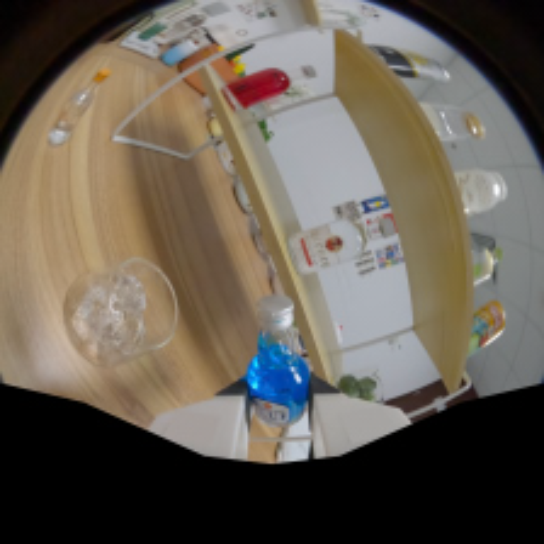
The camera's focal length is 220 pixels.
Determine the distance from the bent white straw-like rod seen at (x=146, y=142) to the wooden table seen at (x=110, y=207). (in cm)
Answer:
15.9 centimeters
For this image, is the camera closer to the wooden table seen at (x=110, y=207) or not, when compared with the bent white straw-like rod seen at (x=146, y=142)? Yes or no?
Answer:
Yes
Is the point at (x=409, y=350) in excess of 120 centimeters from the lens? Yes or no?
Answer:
Yes
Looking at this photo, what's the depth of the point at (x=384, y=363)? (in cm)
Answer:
213.2 centimeters
